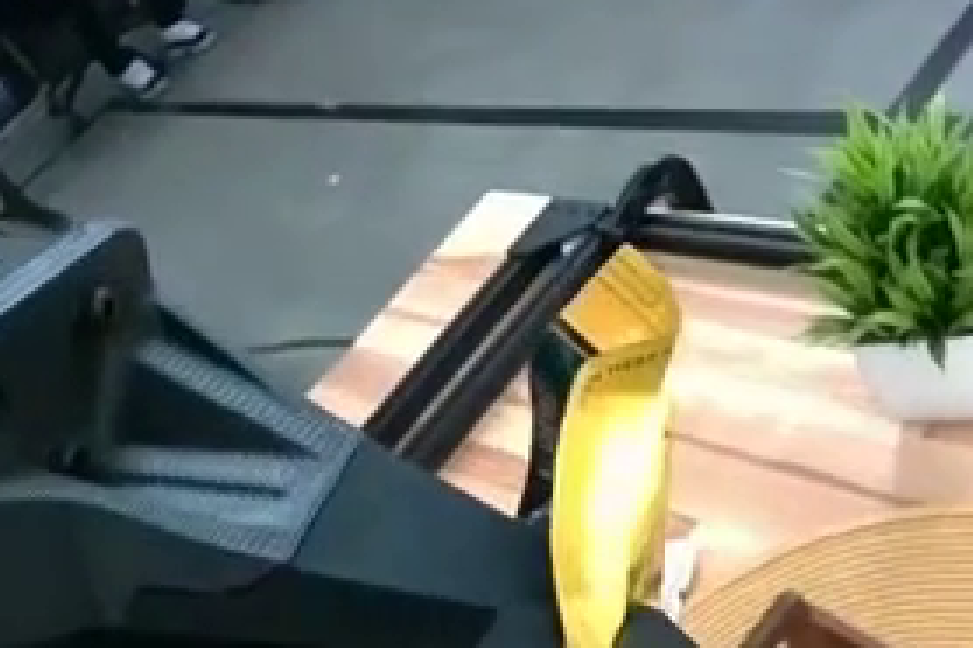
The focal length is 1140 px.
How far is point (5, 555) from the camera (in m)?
0.12
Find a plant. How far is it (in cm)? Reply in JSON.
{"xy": [911, 218], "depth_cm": 49.3}
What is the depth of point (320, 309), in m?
2.78
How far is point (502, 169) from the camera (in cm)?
278.9
